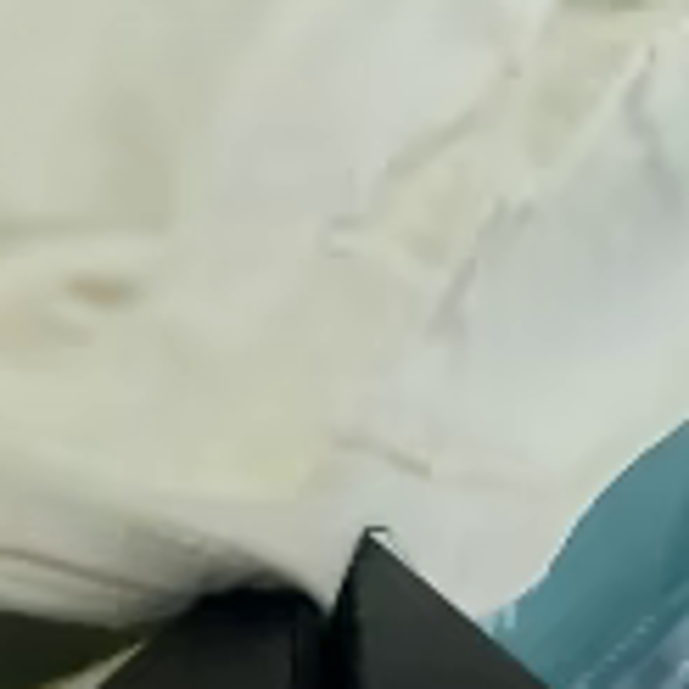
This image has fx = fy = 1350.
Operator: camera to the spot at pixel 546,652 longer than camera to the spot at pixel 646,680? Write 1 for yes and 0 for no.
Robot: 0
Operator: How far away from the viewer does the spot at pixel 546,602 sit in mm? Number only.
Robot: 530
Operator: What depth does the camera see the spot at pixel 579,652 at in mm? Number only.
Robot: 568
Operator: What's the distance to the spot at pixel 568,635 from the camera position in mm? Number only.
Robot: 555
